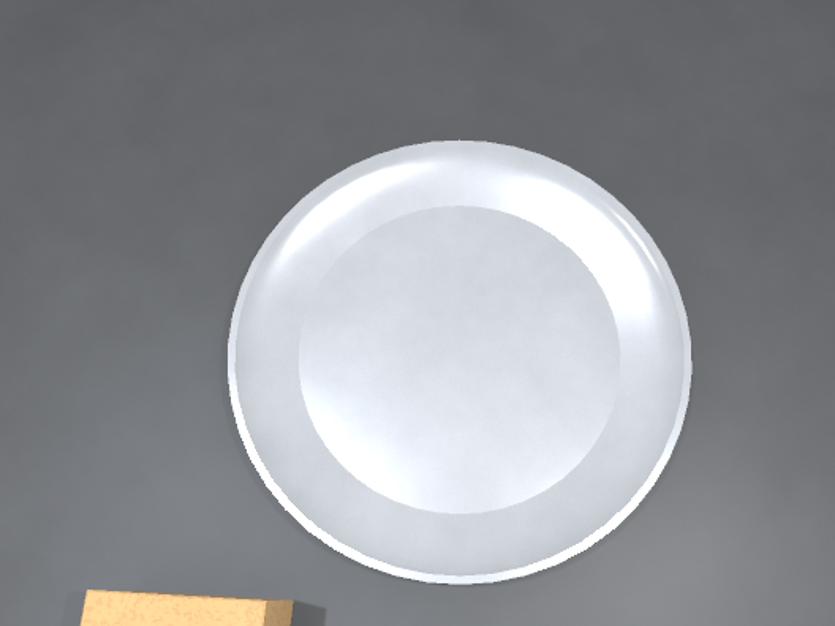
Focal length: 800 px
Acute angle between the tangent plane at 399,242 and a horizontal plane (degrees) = 0°
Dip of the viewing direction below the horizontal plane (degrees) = 70°
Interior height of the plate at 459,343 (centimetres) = 1.2 centimetres
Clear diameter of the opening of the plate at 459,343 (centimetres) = 22.0 centimetres
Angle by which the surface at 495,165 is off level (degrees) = 26°
